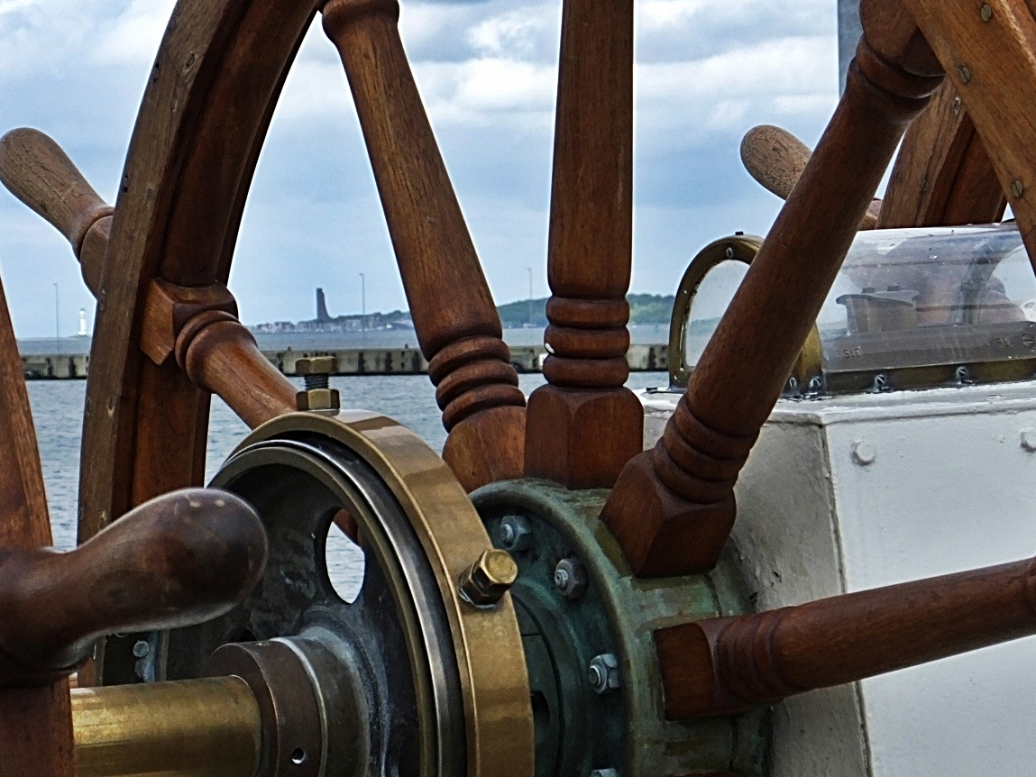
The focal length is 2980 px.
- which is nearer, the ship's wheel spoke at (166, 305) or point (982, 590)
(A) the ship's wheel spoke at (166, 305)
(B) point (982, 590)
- B
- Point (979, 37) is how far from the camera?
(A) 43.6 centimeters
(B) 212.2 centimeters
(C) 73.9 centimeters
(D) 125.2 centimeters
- B
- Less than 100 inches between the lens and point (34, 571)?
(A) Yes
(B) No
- A
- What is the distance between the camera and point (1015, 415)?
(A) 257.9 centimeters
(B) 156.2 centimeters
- A
